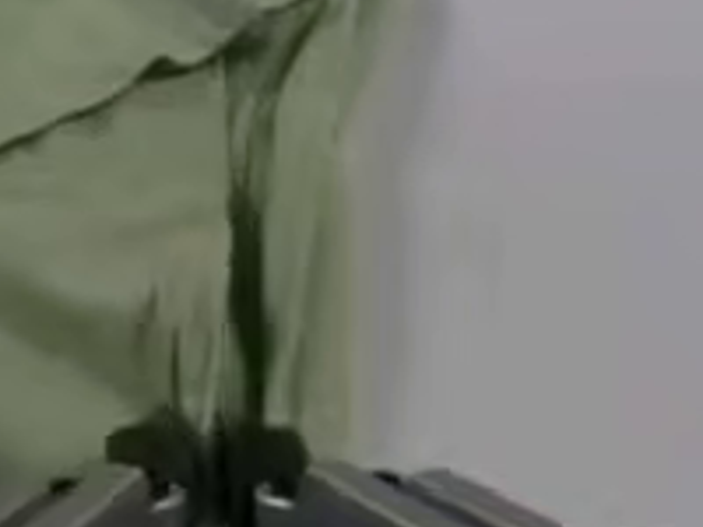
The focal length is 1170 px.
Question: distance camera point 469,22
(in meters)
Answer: 0.360 meters.

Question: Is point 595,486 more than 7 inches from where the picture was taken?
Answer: Yep.

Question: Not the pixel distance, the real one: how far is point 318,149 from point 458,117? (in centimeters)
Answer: 4.7 centimeters.

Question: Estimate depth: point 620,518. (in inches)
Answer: 10.2 inches.

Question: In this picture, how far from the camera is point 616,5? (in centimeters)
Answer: 37.6 centimeters.

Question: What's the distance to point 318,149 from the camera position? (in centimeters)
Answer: 30.7 centimeters.

